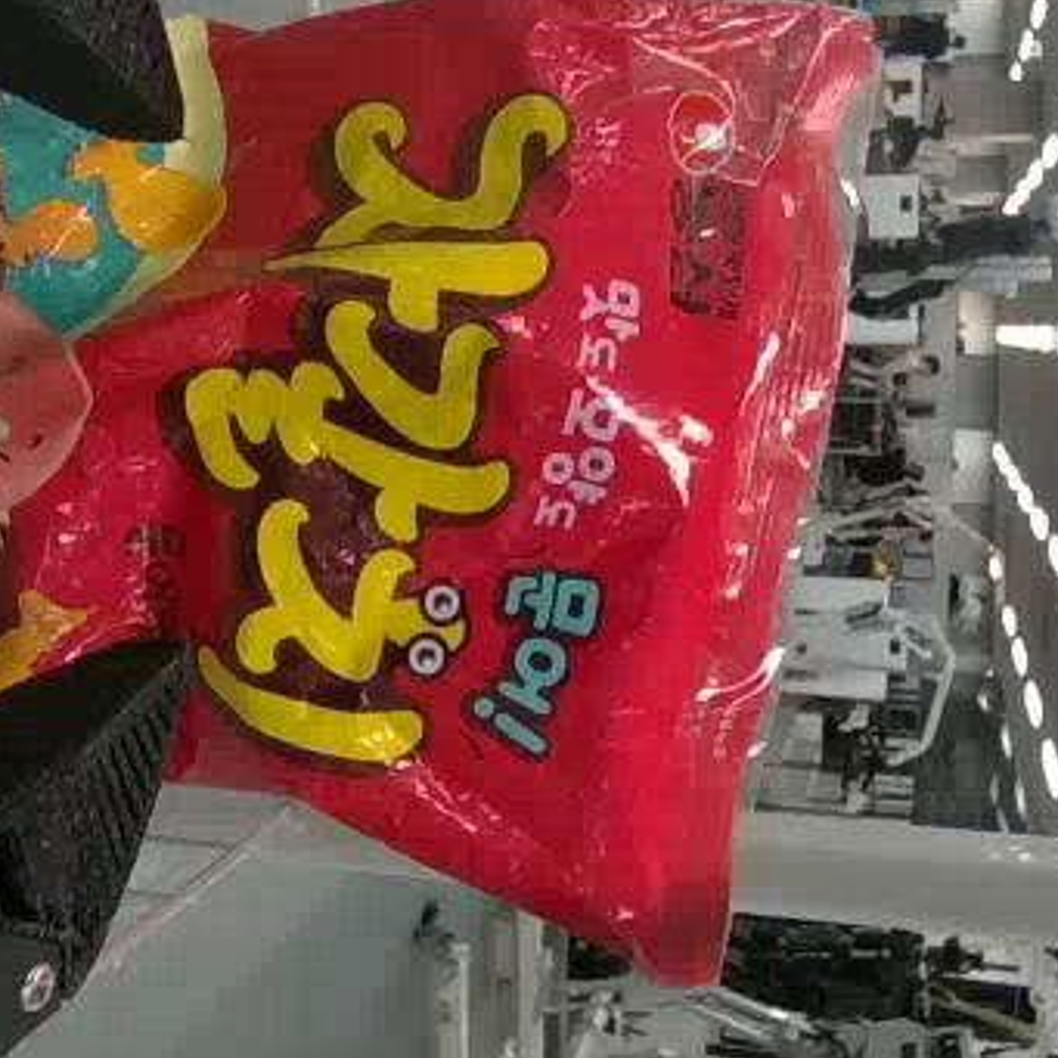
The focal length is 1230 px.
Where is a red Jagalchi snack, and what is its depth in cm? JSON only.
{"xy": [451, 451], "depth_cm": 19.7}
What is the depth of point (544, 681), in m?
0.202
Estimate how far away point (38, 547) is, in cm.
19.3
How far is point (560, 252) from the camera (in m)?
0.198
